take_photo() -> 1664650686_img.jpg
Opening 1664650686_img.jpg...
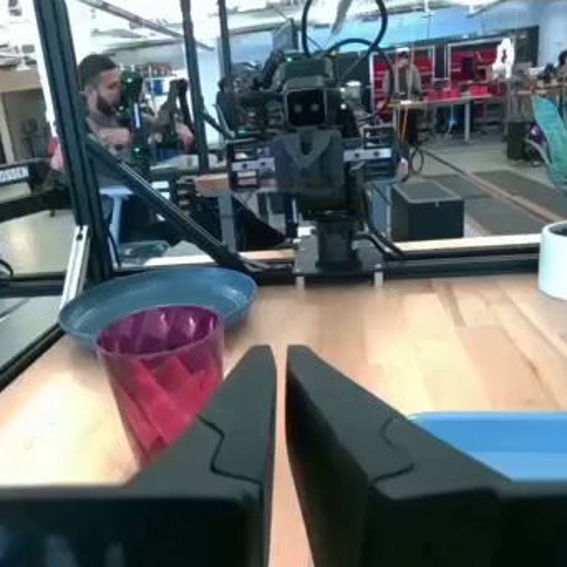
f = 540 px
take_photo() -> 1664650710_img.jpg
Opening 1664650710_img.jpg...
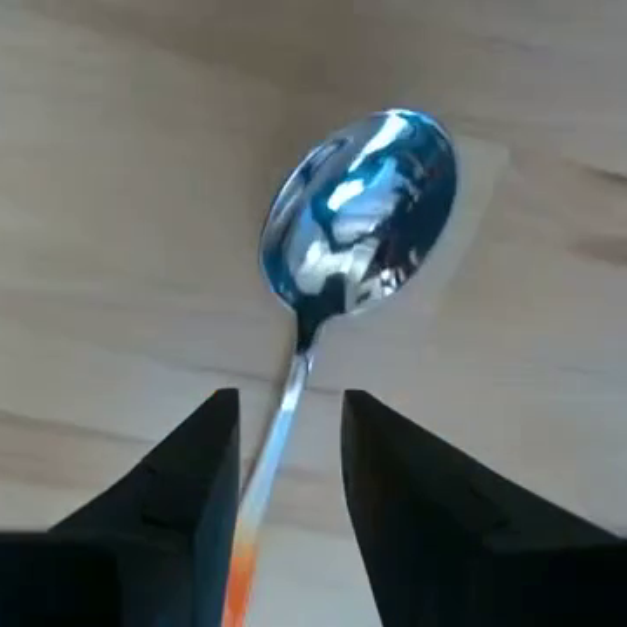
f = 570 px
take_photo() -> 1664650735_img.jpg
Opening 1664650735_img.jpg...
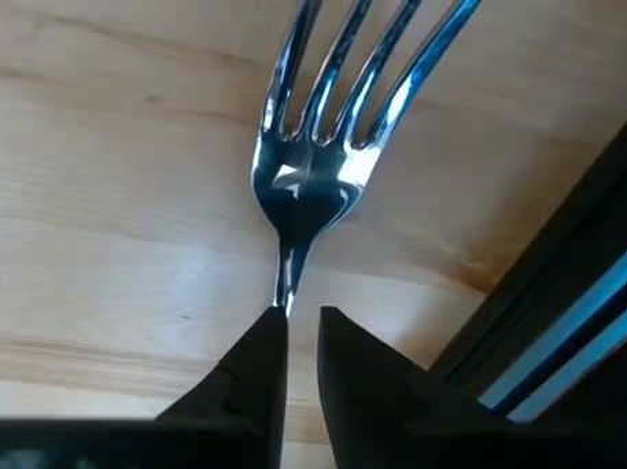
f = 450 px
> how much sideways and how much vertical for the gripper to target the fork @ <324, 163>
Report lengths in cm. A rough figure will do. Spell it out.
zero centimetres right, then four centimetres up
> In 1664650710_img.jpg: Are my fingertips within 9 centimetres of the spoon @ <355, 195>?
yes
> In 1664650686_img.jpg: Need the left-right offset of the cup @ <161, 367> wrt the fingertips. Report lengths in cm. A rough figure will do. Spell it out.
five centimetres left
